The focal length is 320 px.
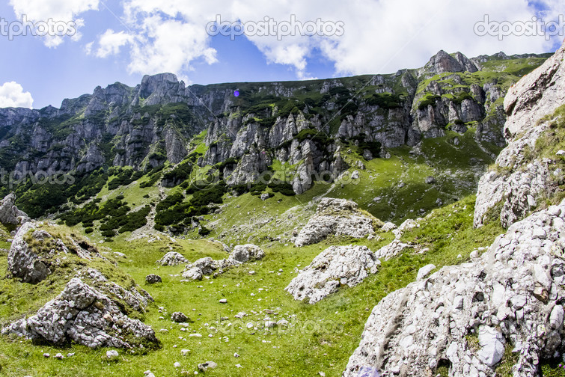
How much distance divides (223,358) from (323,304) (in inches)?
298

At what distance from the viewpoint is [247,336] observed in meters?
17.6

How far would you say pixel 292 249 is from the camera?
35.9 metres

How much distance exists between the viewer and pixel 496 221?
1850cm

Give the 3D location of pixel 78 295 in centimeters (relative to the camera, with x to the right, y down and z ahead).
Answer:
(-989, 514, 1572)

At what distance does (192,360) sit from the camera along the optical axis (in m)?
15.0

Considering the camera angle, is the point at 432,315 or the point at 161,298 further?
the point at 161,298

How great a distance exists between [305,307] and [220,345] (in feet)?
20.5

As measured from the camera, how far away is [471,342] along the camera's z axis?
35.8 feet

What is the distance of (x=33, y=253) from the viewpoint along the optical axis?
20.1 m

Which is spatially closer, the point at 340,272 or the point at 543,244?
the point at 543,244

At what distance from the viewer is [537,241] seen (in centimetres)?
1213

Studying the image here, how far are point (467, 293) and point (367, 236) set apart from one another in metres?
22.4

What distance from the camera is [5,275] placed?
2128 centimetres

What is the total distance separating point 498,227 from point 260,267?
61.2 ft

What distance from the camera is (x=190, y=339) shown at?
17.3 metres

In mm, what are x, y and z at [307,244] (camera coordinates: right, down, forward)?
(2799, 6451, 37856)

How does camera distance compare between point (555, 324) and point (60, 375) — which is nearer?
point (555, 324)

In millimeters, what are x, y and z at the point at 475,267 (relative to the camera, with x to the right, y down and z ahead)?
(7980, 3242, 13794)

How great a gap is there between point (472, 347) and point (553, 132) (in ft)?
49.6

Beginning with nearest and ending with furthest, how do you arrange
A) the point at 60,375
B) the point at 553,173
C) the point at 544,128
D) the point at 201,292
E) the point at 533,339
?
the point at 533,339
the point at 60,375
the point at 553,173
the point at 544,128
the point at 201,292

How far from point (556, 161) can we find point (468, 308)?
9.43 meters

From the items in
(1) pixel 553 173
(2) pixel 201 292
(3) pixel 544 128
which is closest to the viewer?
(1) pixel 553 173
